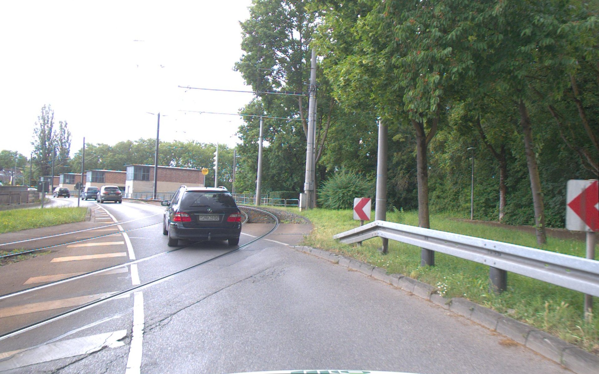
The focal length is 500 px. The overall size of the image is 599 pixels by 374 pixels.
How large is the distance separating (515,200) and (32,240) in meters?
22.0

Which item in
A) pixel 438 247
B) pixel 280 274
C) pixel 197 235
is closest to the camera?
pixel 438 247

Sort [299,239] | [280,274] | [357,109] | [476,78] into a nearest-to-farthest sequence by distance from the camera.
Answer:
[280,274] → [476,78] → [299,239] → [357,109]

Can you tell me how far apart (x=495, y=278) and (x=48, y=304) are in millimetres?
5624

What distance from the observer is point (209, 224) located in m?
11.6

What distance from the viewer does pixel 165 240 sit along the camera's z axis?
1394 centimetres

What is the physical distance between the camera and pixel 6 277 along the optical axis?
830cm

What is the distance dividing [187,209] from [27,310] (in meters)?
5.58

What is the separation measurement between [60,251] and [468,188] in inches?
1078

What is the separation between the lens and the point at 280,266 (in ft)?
31.7

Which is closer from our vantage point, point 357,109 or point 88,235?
point 88,235

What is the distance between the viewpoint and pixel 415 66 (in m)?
10.0

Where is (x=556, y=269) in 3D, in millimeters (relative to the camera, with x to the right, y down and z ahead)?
(2521, 819, 5041)

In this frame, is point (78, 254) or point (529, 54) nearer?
point (529, 54)

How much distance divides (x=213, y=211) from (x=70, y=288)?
14.9 ft

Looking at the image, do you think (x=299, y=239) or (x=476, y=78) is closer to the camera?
(x=476, y=78)

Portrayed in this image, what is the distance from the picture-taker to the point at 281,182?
2176 inches

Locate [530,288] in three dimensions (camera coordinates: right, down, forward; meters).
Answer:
(2.70, 1.19, 6.02)

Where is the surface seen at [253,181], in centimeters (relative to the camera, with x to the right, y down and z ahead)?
(-524, -23, 5188)

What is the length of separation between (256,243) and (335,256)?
3595mm

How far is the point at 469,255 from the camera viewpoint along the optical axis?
674 cm

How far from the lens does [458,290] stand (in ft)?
21.3

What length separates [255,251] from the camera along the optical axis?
38.3ft
